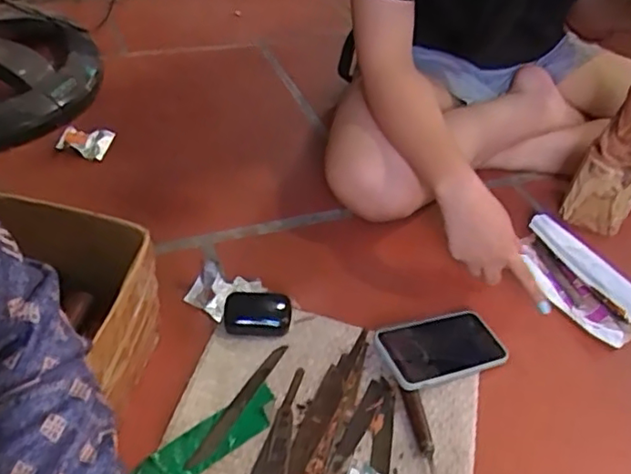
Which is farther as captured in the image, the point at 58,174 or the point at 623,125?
the point at 58,174

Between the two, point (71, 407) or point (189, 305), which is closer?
point (71, 407)

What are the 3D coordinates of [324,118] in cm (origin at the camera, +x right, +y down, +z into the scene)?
(1.6, -21.0, 109.0)

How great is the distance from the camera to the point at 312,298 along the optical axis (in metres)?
0.831

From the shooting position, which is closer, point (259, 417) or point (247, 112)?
point (259, 417)

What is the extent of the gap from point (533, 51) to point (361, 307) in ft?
1.747

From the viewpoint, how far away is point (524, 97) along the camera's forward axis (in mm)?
949

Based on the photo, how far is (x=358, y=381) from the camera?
2.233ft

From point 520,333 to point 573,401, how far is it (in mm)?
99

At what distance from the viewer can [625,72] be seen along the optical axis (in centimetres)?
93.6

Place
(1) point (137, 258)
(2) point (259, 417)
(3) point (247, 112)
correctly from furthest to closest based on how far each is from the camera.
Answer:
(3) point (247, 112) → (2) point (259, 417) → (1) point (137, 258)

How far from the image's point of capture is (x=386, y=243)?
816mm

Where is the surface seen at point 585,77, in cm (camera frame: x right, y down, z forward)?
(41.7, -24.6, 95.6)

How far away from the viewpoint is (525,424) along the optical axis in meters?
0.669

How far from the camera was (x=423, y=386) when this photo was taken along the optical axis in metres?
0.666

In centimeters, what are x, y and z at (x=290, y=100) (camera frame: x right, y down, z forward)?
(-4.5, -24.1, 109.3)

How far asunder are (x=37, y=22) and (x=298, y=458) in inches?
33.63

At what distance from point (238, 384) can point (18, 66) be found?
0.646m

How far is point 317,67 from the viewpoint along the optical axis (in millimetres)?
1153

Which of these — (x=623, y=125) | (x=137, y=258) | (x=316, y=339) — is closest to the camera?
(x=137, y=258)

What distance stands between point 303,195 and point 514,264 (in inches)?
18.02

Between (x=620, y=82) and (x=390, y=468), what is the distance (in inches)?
27.05

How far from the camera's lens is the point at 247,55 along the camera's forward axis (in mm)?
1129
